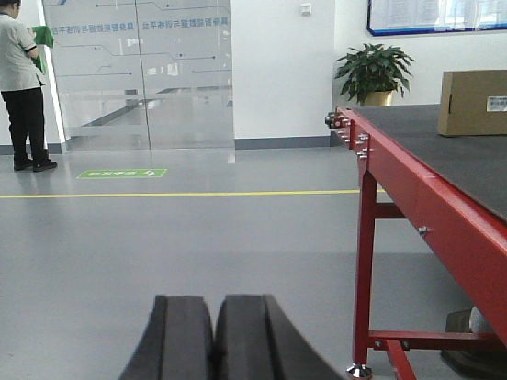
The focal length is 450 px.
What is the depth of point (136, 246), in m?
2.42
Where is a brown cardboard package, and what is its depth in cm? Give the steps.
Location: (474, 101)
Endpoints: (472, 71), (472, 135)
Span in the image = 135 − 71 = 64 px
True span ≈ 15.3 cm
Depth = focal length × true span ÷ span in the image = 450 × 15.3 ÷ 64 = 107.6 cm
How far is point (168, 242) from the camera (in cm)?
243.9
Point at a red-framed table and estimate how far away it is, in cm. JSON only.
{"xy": [398, 171], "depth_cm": 96.2}
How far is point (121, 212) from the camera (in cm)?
293.2
